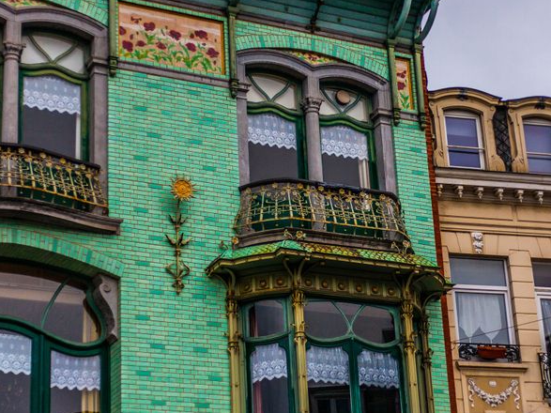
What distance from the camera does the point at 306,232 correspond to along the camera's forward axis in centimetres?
2114

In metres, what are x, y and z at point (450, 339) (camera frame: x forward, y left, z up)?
(22.52, -2.96, -2.25)

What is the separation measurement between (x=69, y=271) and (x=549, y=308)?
28.6 ft

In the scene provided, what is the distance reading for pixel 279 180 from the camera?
21.7m

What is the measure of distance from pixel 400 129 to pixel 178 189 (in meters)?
4.71

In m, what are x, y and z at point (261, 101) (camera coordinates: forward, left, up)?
(23.18, 0.24, 1.82)

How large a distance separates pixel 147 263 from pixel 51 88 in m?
3.37

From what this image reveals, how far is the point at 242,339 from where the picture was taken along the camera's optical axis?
20.7m

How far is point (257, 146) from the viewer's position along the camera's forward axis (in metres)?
22.8

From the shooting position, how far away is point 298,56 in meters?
23.5

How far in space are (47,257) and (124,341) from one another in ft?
5.58

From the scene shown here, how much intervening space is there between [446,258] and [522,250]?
4.85 feet

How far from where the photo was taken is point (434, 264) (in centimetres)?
2204

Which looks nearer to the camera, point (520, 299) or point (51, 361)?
point (51, 361)

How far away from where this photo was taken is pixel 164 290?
67.7ft

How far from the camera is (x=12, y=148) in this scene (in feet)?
66.2

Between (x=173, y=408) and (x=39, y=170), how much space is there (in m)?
4.09

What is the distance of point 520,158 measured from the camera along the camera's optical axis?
80.8ft

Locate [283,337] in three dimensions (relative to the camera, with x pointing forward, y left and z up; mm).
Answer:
(20577, -116, -2020)
